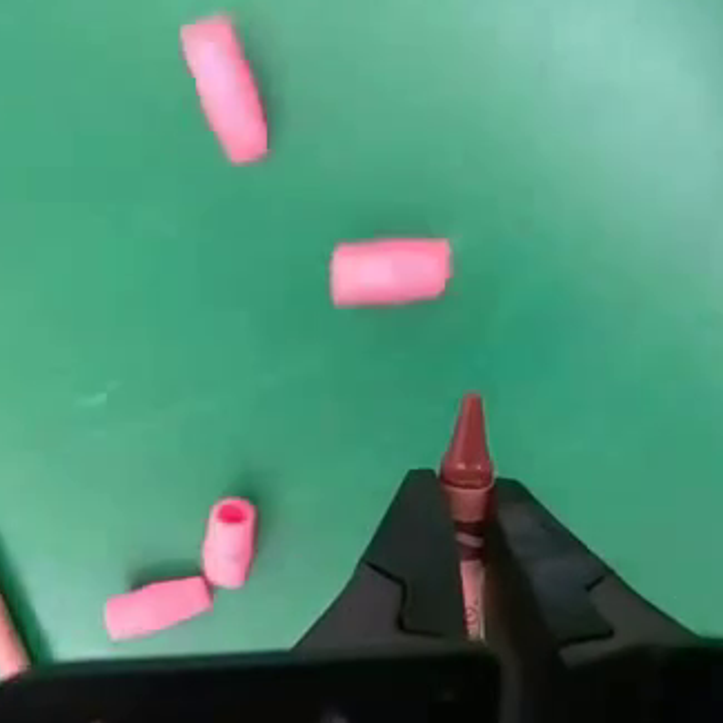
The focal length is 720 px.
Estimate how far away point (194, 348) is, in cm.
18.6
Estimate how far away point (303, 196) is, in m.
0.17
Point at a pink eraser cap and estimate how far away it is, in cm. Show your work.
Location: (216, 58)
Endpoints: (201, 98), (254, 81)
Size in the image = √((254 - 201)² + (98 - 81)²) = 56 px
Physical size ≈ 1.2 cm
Distance = focal length × physical size / size in the image = 720 × 1.2 / 56 = 15.4 cm
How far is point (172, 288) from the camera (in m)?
0.18
